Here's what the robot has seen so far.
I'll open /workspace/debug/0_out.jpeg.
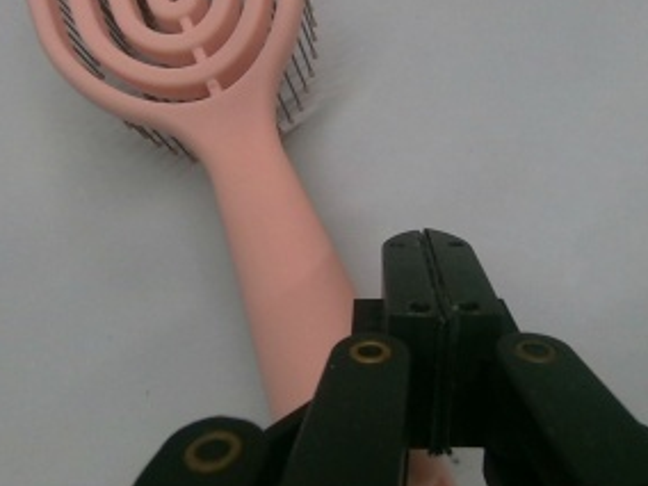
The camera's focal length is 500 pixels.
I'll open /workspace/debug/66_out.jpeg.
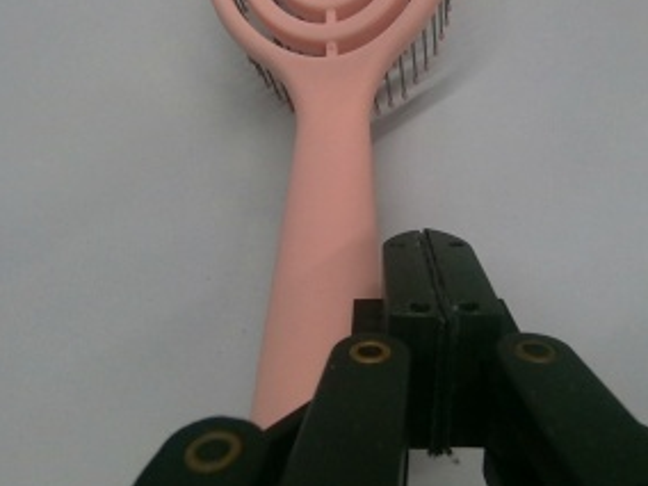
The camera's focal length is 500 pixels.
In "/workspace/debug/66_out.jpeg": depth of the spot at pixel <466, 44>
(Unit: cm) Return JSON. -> {"result_cm": 16.5}
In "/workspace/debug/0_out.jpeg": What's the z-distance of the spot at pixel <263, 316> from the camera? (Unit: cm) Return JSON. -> {"result_cm": 10.3}
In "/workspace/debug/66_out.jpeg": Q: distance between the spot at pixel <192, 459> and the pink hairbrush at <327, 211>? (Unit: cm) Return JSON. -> {"result_cm": 5.9}
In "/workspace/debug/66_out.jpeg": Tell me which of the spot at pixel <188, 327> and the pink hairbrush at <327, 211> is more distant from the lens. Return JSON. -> {"result": "spot at pixel <188, 327>"}
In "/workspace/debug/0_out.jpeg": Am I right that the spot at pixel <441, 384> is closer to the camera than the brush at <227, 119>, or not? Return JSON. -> {"result": true}
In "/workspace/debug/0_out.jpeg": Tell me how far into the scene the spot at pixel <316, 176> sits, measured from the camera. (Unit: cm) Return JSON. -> {"result_cm": 14.9}
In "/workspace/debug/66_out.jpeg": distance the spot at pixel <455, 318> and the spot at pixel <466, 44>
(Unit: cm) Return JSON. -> {"result_cm": 12.6}
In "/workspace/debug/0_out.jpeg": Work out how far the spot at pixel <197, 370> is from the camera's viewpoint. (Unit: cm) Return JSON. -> {"result_cm": 13.2}
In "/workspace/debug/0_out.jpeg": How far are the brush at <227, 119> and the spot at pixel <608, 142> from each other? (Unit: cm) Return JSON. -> {"result_cm": 11.1}
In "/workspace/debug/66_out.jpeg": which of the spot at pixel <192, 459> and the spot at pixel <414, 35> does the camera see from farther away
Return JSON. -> {"result": "spot at pixel <414, 35>"}
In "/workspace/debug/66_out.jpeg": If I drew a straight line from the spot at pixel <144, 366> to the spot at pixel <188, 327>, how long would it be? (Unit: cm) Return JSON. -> {"result_cm": 1.4}
